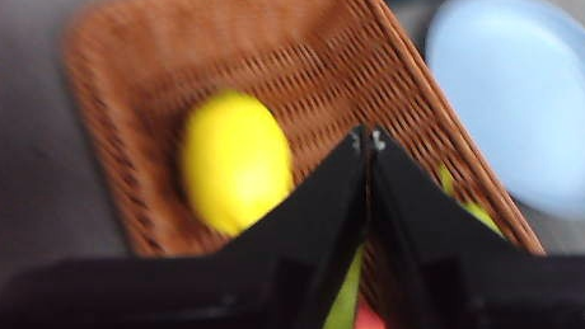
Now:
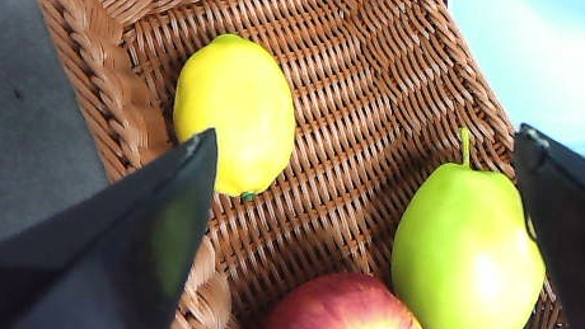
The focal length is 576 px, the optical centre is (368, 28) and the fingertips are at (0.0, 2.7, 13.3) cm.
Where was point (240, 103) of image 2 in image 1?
[240, 151]
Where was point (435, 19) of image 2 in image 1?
[414, 73]
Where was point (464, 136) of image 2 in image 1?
[443, 175]
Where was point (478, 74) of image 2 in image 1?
[456, 122]
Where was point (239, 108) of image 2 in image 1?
[240, 156]
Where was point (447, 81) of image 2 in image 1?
[427, 129]
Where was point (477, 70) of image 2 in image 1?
[454, 117]
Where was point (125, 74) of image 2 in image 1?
[137, 131]
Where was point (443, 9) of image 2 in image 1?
[421, 64]
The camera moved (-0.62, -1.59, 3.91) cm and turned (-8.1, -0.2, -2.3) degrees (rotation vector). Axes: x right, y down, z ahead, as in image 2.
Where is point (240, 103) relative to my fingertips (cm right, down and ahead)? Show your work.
Same point in image 1: (240, 151)
Lens distortion: small
With the camera's turn undone = (240, 151) rotated by (8.1, 0.2, 2.3) degrees = (241, 63)
Shift in y = 63 − 103 = -40 px
Pixels from centre = 63 − 28 = 35 px
Depth = (focal length × move down − pixels from centre × move ahead) ÷ shift = (576 × (-1.59) − 35 × 3.91) ÷ (-40) = (-915.84 − 136.85) ÷ (-40) = -1052.69 ÷ (-40) = 26.3 cm
Right of the camera = (x − centre x) × depth ÷ focal length = (240 − 368) × 26.3 ÷ 576 = -5.8 cm
Down from the camera = (y − centre y) × depth ÷ focal length = (103 − 28) × 26.3 ÷ 576 = 3.4 cm
From the fingertips = (right, down, depth) − fingertips = (-5.8, 3.4, 26.3) − (0.0, 2.7, 13.3) = (-5.8, 0.7, 13.0) cm
Between the fingers? no
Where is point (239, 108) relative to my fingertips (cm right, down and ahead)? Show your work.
Same point in image 1: (240, 156)
Lens distortion: small
With the camera's turn undone = (240, 156) rotated by (8.1, 0.2, 2.3) degrees = (241, 68)
Shift in y = 68 − 108 = -40 px
Pixels from centre = 68 − 28 = 40 px
Depth = (focal length × move down − pixels from centre × move ahead) ÷ shift = (576 × (-1.59) − 40 × 3.91) ÷ (-40) = (-915.84 − 156.4) ÷ (-40) = -1072.24 ÷ (-40) = 26.8 cm
Right of the camera = (x − centre x) × depth ÷ focal length = (239 − 368) × 26.8 ÷ 576 = -6.0 cm
Down from the camera = (y − centre y) × depth ÷ focal length = (108 − 28) × 26.8 ÷ 576 = 3.7 cm
From the fingertips = (right, down, depth) − fingertips = (-6.0, 3.7, 26.8) − (0.0, 2.7, 13.3) = (-6.0, 1.0, 13.5) cm
Between the fingers? no
